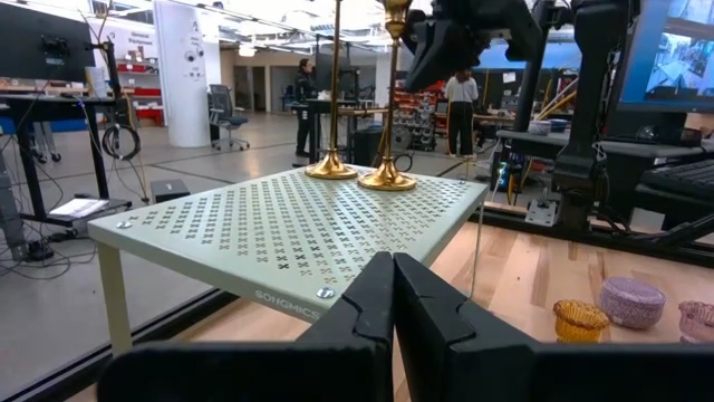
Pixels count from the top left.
Q1. I want to know the distance between the gripper fingertips and the gold candlestick seen at (385, 179).
A1. approximately 39.0 centimetres

